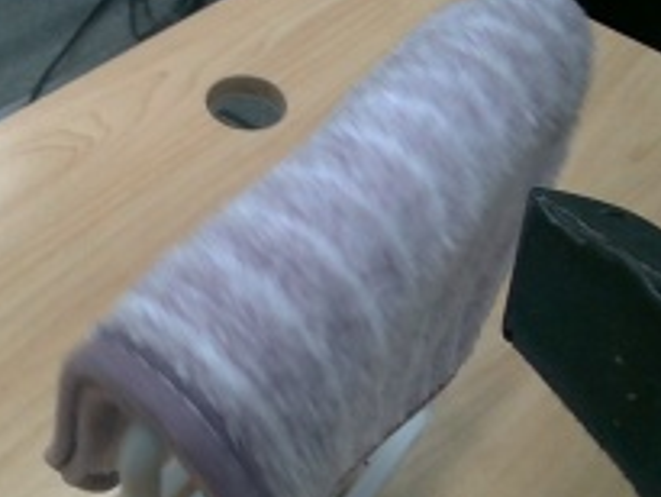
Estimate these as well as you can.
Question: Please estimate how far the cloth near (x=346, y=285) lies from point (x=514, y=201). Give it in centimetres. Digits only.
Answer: 6

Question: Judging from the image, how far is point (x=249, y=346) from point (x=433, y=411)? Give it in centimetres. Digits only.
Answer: 23

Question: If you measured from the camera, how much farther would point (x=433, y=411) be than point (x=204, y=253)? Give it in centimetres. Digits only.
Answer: 21

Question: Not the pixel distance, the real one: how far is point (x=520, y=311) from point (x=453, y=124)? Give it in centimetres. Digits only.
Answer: 5

